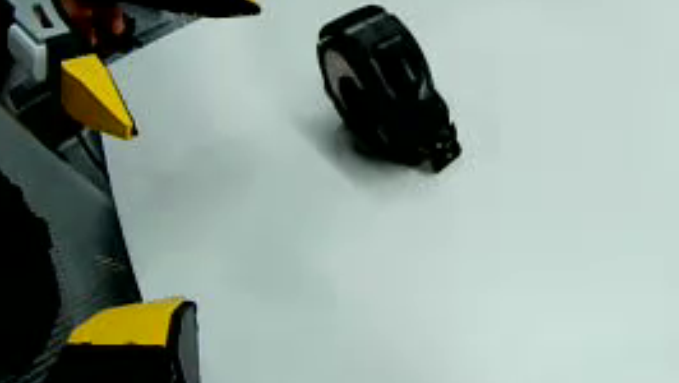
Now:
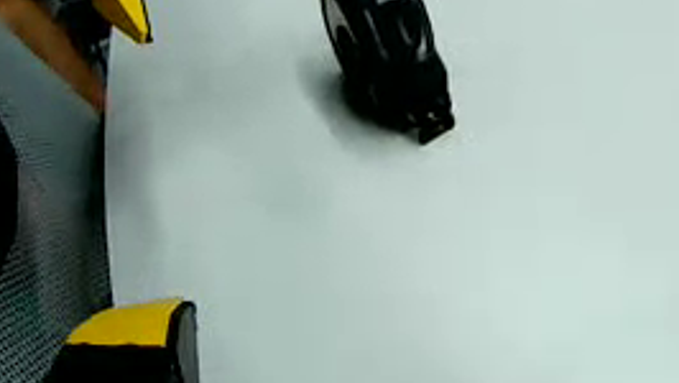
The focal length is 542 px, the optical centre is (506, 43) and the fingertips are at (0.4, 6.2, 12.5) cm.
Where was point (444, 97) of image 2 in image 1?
[448, 128]
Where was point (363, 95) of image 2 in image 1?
[372, 137]
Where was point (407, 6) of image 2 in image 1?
[407, 48]
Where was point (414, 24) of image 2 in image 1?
[416, 64]
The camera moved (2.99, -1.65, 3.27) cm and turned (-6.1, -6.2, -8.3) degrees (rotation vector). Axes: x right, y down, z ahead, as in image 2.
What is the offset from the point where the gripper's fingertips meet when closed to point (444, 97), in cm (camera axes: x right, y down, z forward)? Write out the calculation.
In image 1: (448, 128)
Lens distortion: small
Without the rotation = (448, 128) rotated by (6.1, 6.2, 8.3) degrees = (500, 65)
Parallax in x = 500 − 444 = 56 px
Pixels from centre = 500 − 506 = -6 px
Depth = (focal length × move right − pixels from centre × move ahead) ÷ parallax = (542 × 2.99 − (-6) × 3.27) ÷ 56 = (1620.58 − (-19.62)) ÷ 56 = 1640.2 ÷ 56 = 29.3 cm
Right of the camera = (x − centre x) × depth ÷ focal length = (444 − 506) × 29.3 ÷ 542 = -3.4 cm
Down from the camera = (y − centre y) × depth ÷ focal length = (97 − 43) × 29.3 ÷ 542 = 2.9 cm
Offset = (right, down, depth) − fingertips = (-3.4, 2.9, 29.3) − (0.4, 6.2, 12.5) = (-3.8, -3.3, 16.8) cm
Between the fingers? no
